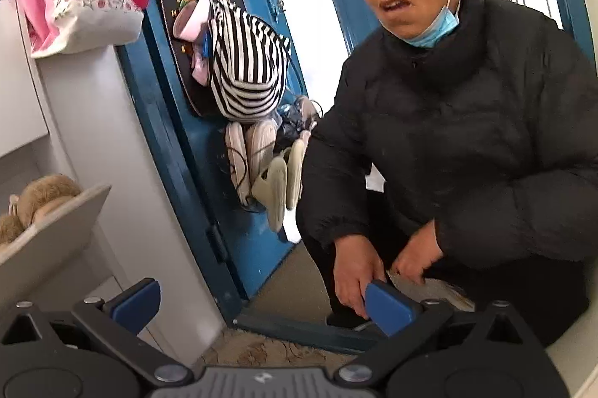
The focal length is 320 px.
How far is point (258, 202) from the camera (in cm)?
93.1
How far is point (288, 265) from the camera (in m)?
1.181
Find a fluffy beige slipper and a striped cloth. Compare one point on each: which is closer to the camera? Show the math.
Fluffy beige slipper: pixel (269, 188), depth ~ 87.6 cm
Striped cloth: pixel (251, 55), depth ~ 76.7 cm
Compare the depths: 76.7 < 87.6
Answer: striped cloth
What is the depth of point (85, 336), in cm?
7.3
